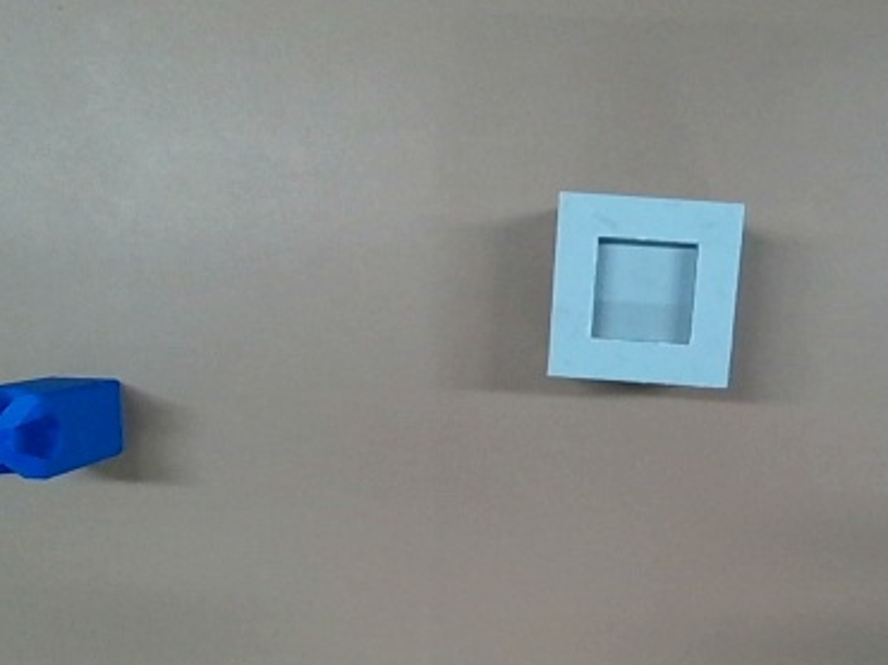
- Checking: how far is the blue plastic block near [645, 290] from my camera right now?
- 46.2cm
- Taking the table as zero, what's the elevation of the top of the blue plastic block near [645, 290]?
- 7.9cm
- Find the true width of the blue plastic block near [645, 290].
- 9.1cm
